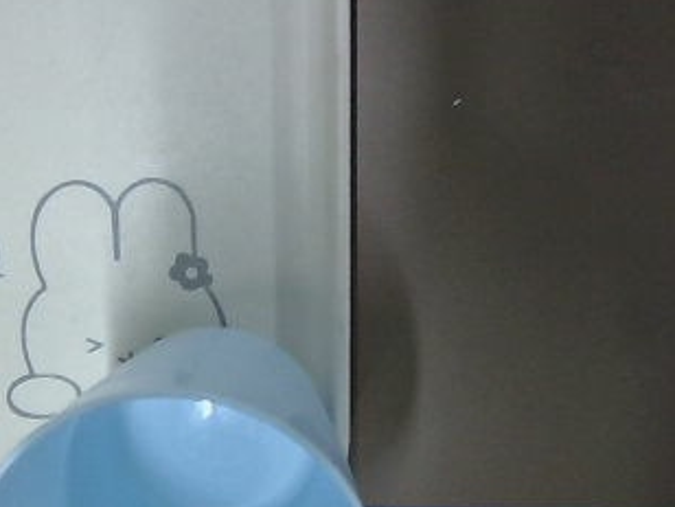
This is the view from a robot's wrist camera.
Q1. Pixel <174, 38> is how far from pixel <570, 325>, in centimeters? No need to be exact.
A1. 12 centimeters or so.

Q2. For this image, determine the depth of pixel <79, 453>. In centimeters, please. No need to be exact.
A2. Looks like 24 centimeters.

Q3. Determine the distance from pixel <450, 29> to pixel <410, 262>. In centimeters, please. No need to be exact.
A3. About 6 centimeters apart.

